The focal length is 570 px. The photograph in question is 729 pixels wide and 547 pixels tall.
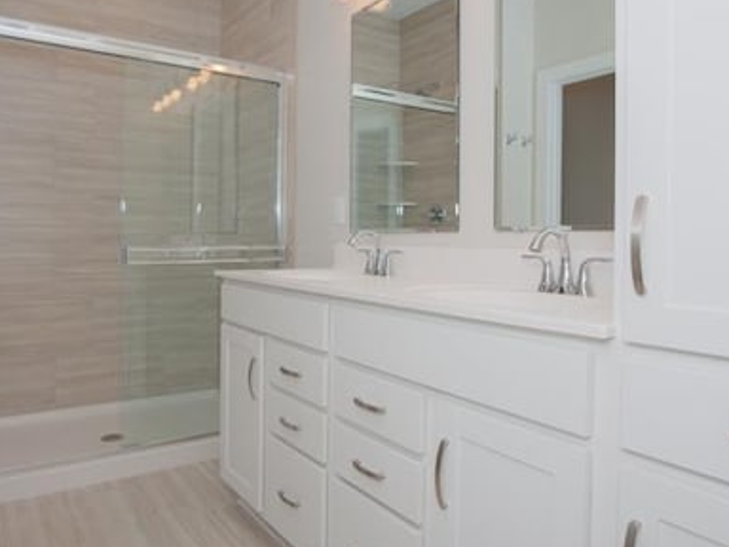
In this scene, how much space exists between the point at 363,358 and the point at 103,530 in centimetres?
129

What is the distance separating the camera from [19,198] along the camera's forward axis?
2893 millimetres

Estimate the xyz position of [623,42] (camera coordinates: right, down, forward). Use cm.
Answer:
(43, -39, 97)

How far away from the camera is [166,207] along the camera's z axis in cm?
257

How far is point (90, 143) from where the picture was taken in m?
3.06

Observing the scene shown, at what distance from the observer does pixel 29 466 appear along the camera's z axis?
2.32 meters

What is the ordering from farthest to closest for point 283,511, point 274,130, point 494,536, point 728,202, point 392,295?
point 274,130
point 283,511
point 392,295
point 494,536
point 728,202

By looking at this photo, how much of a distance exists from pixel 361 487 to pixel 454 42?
1.41 meters

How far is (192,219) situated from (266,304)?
976 millimetres

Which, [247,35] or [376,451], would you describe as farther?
[247,35]

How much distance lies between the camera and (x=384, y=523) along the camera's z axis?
1388 mm

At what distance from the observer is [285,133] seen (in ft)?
9.13

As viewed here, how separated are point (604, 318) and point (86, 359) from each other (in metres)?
2.89

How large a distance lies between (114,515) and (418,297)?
5.17ft

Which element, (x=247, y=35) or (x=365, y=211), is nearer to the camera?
(x=365, y=211)

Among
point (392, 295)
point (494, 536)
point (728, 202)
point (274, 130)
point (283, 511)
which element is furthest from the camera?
point (274, 130)

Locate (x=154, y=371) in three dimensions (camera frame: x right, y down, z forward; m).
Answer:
(-0.98, 0.45, 2.63)

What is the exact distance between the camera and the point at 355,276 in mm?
2184

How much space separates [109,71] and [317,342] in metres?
2.39

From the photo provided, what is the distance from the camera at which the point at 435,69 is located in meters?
2.00

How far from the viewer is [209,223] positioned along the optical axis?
2.69m

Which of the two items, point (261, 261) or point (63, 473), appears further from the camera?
point (261, 261)

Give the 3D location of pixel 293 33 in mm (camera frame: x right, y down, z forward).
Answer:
(-355, -1188, 2744)
